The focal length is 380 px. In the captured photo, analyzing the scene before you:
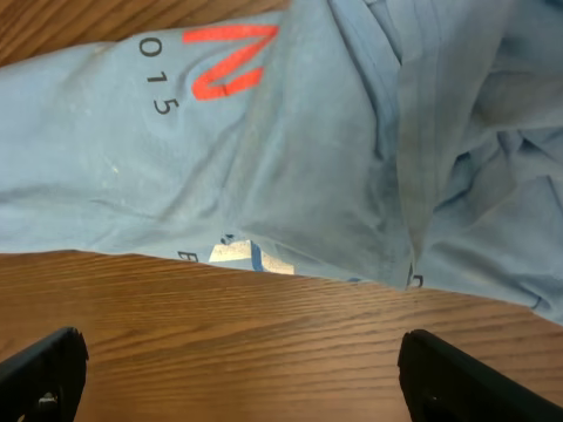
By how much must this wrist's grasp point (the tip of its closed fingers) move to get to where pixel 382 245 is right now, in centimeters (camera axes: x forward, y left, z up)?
(12.6, -6.6, 1.5)

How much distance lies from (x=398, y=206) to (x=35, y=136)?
9.82 inches

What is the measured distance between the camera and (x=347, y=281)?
24.9cm

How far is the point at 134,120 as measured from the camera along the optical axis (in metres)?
0.23

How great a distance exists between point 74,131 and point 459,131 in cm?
23.4

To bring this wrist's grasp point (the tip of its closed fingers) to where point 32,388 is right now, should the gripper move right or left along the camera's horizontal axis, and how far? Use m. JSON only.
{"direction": "left", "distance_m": 0.037}

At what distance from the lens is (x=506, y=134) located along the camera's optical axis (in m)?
0.19

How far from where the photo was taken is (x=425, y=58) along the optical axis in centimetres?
18.7

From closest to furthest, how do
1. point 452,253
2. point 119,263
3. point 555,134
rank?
point 555,134
point 452,253
point 119,263

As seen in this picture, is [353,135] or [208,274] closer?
[353,135]

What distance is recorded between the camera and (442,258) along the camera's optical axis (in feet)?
0.74

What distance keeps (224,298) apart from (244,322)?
2.4 cm

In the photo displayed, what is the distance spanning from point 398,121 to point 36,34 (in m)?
0.23

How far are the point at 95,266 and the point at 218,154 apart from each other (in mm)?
163

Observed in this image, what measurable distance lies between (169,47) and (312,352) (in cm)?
22.5

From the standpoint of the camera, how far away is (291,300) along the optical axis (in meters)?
0.27

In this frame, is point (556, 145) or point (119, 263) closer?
point (556, 145)

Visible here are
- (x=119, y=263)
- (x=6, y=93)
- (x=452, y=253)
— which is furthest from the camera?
(x=119, y=263)

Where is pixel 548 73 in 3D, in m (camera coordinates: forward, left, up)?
(0.179, -0.117, 0.061)

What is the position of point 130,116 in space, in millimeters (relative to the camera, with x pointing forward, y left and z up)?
(232, 96, 60)

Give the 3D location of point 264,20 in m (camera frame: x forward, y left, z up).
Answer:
(0.198, 0.009, 0.100)

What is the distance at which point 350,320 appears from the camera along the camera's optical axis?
0.26m

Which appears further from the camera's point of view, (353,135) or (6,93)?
(6,93)

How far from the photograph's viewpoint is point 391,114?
19.9 cm

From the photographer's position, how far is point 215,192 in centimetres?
23.8

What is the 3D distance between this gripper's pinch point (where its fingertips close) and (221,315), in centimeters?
20.5

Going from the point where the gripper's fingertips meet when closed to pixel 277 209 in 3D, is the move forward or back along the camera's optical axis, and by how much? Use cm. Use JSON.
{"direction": "forward", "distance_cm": 13.4}
